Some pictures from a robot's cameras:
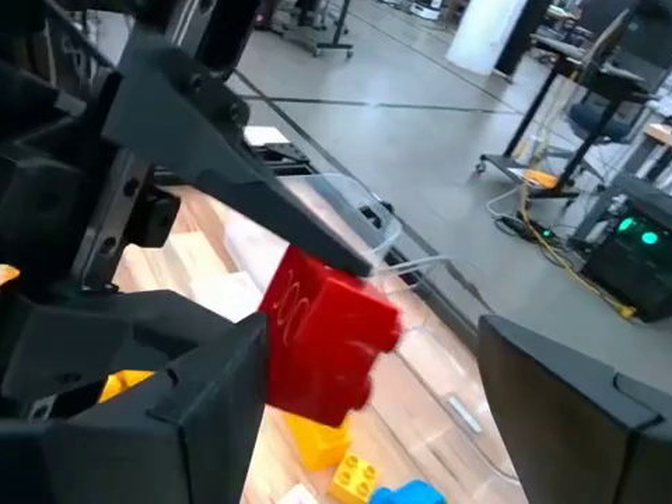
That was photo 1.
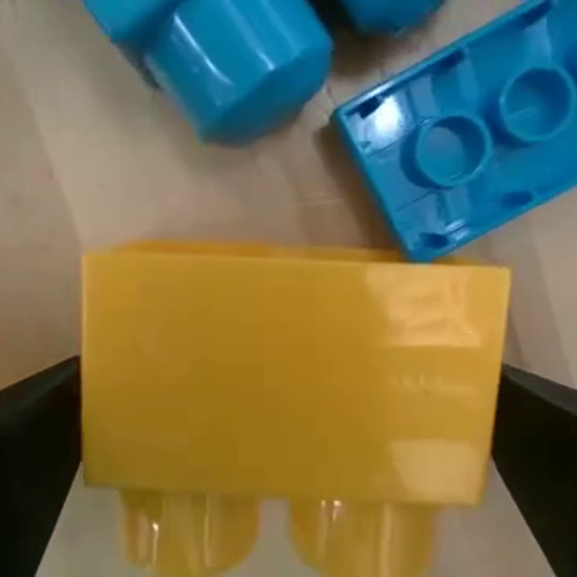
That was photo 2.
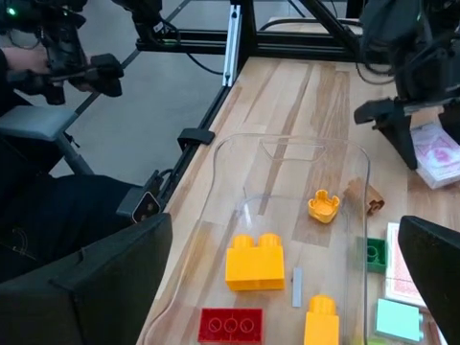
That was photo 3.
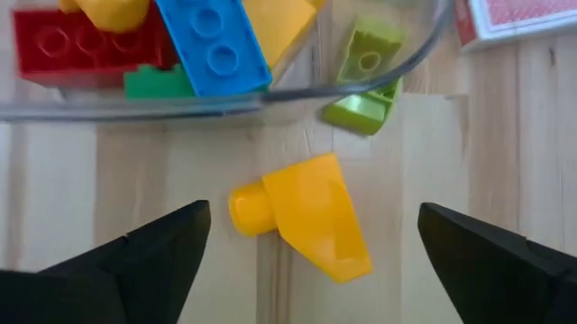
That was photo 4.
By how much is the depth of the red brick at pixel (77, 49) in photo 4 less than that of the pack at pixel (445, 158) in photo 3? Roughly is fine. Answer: 269mm
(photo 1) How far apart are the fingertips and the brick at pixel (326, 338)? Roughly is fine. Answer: 13mm
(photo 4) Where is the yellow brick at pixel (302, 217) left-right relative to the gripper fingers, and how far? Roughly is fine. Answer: Left: 4mm
